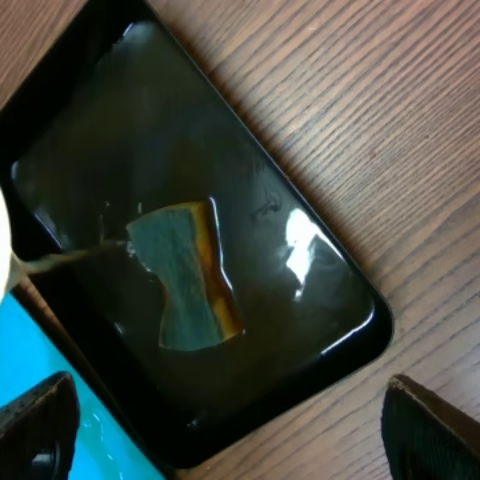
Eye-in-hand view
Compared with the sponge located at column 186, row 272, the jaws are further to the right in the image.
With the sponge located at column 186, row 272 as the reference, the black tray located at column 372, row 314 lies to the right in the picture.
